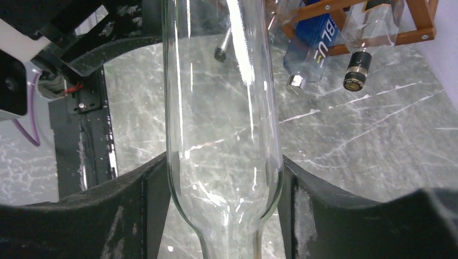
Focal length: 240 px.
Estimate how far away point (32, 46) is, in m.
0.157
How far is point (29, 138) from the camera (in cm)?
48.5
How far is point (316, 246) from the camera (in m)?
0.071
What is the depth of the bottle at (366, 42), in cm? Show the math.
Actual size ≈ 7.0 cm
Edges: (342, 37), (388, 48)
Size in pixels = √((388 − 342)² + (48 − 37)²) = 47 px
Depth = focal length × actual size / size in pixels = 240 × 7.0 / 47 = 35.7 cm
